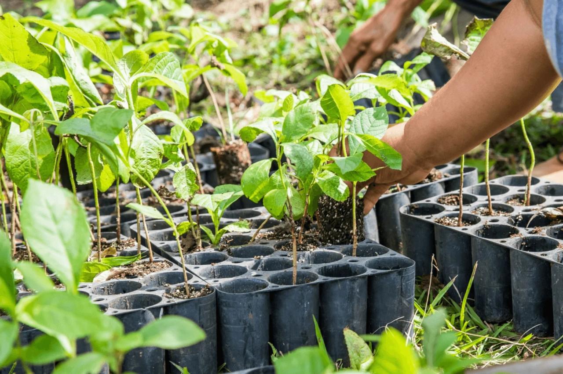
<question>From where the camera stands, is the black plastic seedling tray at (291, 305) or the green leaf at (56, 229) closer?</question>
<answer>green leaf</answer>
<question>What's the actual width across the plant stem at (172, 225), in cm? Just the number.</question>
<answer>0.4</answer>
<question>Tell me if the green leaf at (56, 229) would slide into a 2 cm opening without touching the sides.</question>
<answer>no</answer>
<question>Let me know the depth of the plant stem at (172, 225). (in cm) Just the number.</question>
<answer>97.7</answer>
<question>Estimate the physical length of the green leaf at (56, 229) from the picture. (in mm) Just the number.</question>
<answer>93</answer>
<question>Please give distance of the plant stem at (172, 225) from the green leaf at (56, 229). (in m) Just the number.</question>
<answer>0.246</answer>
